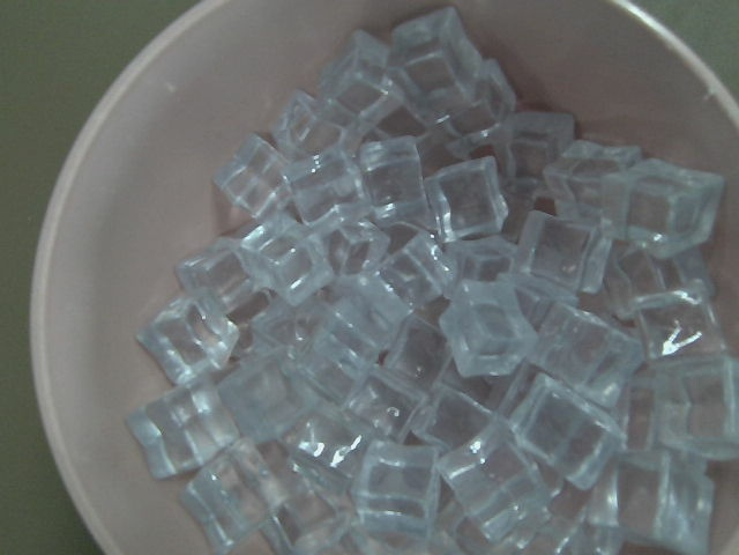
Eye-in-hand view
Question: does the surface at x=135, y=481 exceed 10cm in distance from the camera
Reply YES or NO.
Answer: YES.

Question: Tell me the distance between the camera and the surface at x=620, y=256. A rough figure will do.
Answer: 18cm.

Question: Which is the more faraway one, the surface at x=27, y=487 or the surface at x=277, y=490?
Answer: The surface at x=27, y=487.

Question: Straight-line distance, the surface at x=674, y=160 to the surface at x=135, y=481? A rough figure will do.
Answer: 20cm.

Question: More than 30cm between the camera and the surface at x=392, y=408? Reply YES or NO.
Answer: NO.

Question: What distance is the surface at x=265, y=44 from the camera at? A rough figure will do.
Answer: 18cm.

